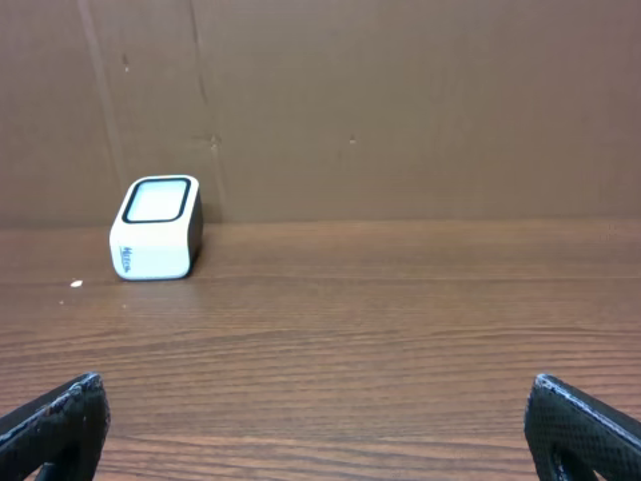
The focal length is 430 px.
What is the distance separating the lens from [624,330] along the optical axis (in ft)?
1.297

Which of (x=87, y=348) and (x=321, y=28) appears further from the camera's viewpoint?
(x=321, y=28)

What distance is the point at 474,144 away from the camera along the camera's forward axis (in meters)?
0.584

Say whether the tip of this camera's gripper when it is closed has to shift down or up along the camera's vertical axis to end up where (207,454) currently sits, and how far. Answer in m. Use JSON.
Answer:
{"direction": "down", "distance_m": 0.112}

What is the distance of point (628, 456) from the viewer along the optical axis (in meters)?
0.066

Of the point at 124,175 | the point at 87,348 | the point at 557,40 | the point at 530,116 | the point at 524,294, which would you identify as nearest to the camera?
the point at 87,348

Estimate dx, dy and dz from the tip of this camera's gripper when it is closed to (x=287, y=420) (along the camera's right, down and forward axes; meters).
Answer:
(-0.022, 0.097, 0.222)

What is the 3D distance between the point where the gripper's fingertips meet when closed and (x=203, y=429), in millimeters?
254

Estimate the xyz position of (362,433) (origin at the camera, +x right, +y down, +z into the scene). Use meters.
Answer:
(0.030, 0.136, 0.304)

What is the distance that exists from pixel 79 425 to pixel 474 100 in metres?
0.577

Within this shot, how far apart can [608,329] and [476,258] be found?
161 mm

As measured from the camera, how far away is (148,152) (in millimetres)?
610

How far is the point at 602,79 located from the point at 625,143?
9.5 centimetres

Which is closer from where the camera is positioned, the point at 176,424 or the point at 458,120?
the point at 176,424

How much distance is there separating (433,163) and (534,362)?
0.315 m

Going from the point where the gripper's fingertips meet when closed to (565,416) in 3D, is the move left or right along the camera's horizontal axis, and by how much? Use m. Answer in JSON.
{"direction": "right", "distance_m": 0.047}

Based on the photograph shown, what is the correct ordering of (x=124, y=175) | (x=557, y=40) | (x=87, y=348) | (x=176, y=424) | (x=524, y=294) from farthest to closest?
(x=124, y=175)
(x=557, y=40)
(x=524, y=294)
(x=87, y=348)
(x=176, y=424)

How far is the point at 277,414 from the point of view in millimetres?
323

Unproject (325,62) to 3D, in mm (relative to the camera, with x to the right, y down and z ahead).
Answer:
(6, -226, 547)

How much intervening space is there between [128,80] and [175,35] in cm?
9.0

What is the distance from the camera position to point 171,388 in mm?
350

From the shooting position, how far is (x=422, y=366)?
1.190 feet

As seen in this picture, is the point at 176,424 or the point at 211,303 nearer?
the point at 176,424

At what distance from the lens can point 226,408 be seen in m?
0.330

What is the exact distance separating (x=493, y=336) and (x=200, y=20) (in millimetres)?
491

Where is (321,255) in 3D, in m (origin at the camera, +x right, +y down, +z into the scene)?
(0.001, 0.019, 0.543)

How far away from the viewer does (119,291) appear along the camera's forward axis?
48.4 cm
